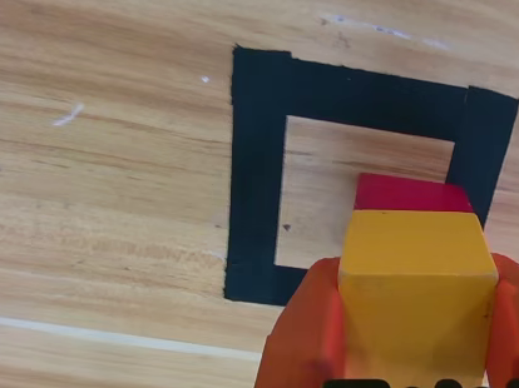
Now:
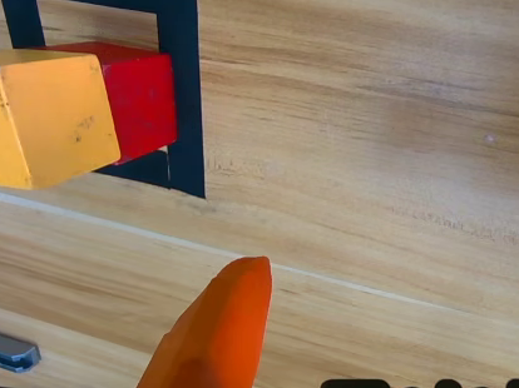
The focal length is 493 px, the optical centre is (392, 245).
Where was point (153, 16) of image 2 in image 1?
[450, 145]
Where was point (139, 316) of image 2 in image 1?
out of view
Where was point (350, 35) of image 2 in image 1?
out of view
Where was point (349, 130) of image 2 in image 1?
out of view
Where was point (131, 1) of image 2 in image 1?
[424, 128]
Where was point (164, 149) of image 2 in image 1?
hidden
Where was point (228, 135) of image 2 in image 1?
hidden
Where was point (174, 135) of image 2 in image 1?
hidden
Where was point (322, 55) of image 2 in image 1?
out of view
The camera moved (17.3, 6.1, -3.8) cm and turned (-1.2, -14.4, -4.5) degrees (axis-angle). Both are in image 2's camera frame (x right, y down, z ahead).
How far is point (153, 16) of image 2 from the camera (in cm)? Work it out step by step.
Same point in image 1: (450, 145)
Lens distortion: small
With the camera's turn undone = (450, 145) rotated by (1.2, 14.4, 4.5) degrees = (592, 137)
Disparity in x = 592 − 153 = 439 px
Pixels from centre = 592 − 392 = 200 px
Depth = (focal length × move right − pixels from centre × move ahead) / disparity = (493 × 17.3 − 200 × (-3.8)) / 439 = (8528.9 − (-760)) / 439 = 9288.9 / 439 = 21.2 cm
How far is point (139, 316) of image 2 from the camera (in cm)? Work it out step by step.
Same point in image 1: out of view, so can't triangulate
Depth ≈ 29.7 cm
